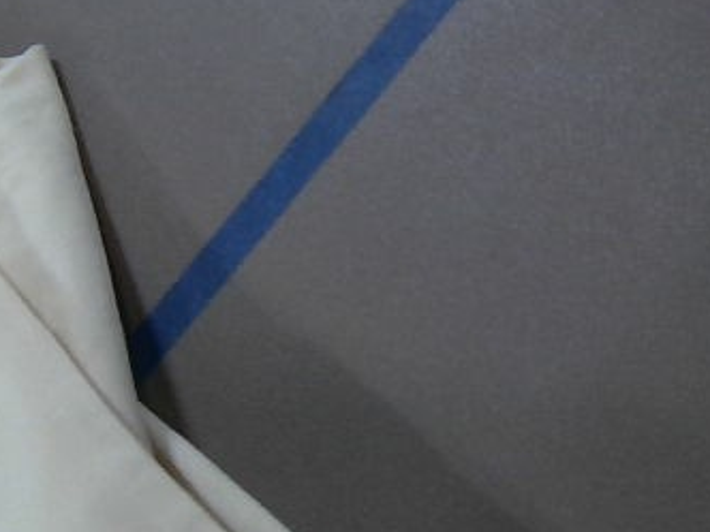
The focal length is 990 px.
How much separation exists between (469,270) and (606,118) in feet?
0.13

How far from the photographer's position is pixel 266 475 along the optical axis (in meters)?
0.20

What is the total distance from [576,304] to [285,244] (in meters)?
0.07

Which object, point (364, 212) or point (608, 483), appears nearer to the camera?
point (608, 483)

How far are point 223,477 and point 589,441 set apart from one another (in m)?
0.07

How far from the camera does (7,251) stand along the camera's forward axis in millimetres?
226

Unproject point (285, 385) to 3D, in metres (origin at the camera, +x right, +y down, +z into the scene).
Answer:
(-0.014, 0.025, 0.206)

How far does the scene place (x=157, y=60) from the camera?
242 millimetres

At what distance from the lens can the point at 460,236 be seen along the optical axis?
0.646 feet

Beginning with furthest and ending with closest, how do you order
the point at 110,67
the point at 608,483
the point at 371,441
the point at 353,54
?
the point at 110,67
the point at 353,54
the point at 371,441
the point at 608,483

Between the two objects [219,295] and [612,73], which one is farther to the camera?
[219,295]

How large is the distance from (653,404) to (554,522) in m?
0.03

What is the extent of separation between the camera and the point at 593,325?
0.18m

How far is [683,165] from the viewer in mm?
180

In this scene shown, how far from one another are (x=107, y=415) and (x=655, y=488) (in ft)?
0.36

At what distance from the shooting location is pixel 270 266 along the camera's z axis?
0.705 ft

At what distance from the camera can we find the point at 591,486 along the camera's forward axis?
17.3cm

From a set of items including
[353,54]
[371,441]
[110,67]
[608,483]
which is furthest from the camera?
[110,67]

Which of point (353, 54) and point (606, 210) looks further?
point (353, 54)

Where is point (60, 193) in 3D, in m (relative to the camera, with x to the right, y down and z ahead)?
(-0.065, -0.016, 0.232)

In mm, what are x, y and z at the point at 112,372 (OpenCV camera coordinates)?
(-50, 22, 213)

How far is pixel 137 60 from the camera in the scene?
0.804 feet
